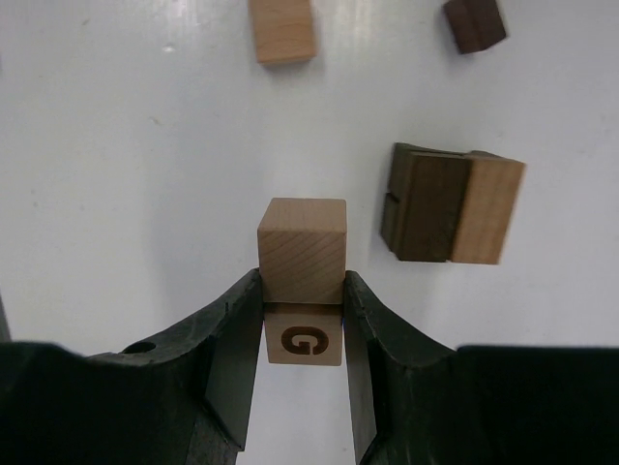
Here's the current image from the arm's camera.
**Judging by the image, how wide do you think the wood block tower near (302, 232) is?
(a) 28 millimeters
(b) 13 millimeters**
a

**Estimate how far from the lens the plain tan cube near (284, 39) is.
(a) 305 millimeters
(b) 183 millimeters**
b

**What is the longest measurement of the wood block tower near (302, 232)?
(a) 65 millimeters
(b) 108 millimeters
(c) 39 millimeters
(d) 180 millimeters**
a

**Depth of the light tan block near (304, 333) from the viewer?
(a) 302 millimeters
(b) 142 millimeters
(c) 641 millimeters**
b

